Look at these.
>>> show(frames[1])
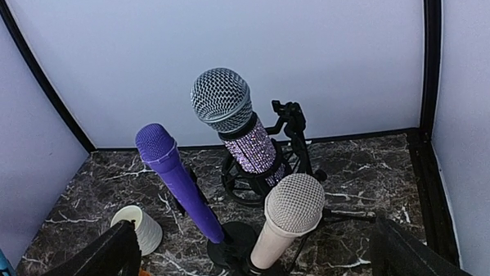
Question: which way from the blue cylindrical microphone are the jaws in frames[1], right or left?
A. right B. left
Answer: A. right

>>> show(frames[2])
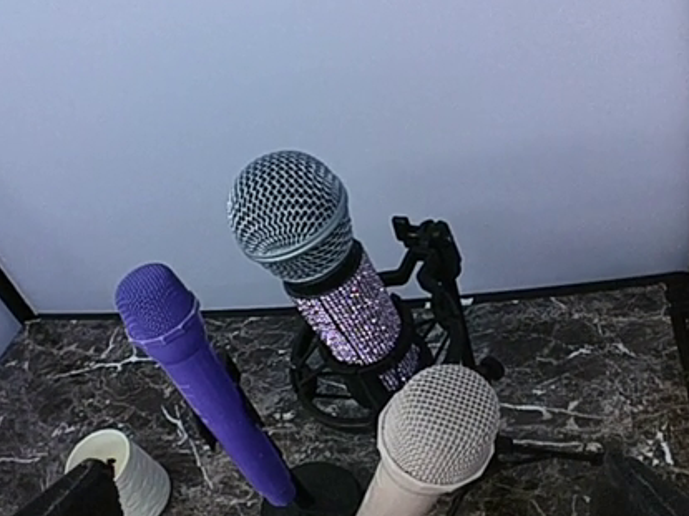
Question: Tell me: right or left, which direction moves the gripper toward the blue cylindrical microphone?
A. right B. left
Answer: B. left

